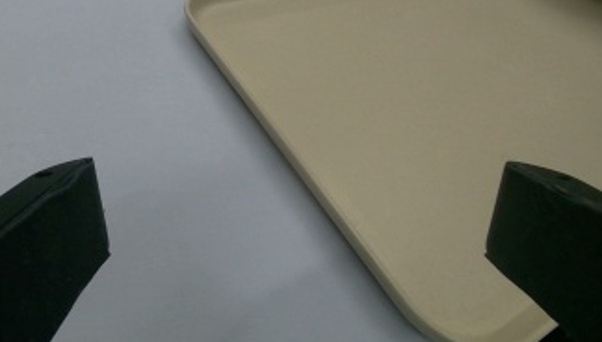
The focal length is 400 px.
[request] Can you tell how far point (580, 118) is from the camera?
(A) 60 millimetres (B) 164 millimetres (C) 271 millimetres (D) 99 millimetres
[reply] (C) 271 millimetres
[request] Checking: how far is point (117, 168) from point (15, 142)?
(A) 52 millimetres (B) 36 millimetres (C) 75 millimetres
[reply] (A) 52 millimetres
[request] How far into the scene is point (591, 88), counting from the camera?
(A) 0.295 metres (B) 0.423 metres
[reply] (A) 0.295 metres
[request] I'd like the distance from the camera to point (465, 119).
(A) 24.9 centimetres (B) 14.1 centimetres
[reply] (A) 24.9 centimetres
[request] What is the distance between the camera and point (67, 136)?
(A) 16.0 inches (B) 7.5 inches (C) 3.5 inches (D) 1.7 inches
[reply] (B) 7.5 inches
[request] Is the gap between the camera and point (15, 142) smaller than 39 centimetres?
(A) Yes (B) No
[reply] (A) Yes
